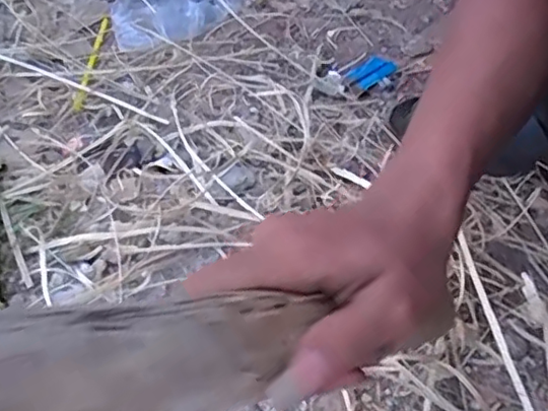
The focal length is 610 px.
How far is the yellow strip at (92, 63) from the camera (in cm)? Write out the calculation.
Endpoints: (108, 17), (75, 111)
Real size ~ 11.9 cm
Size in the image = sqrt((108 - 75)**2 + (111 - 17)**2) = 100 px
Depth = focal length * real size / size in the image = 610 * 11.9 / 100 = 72.6 cm
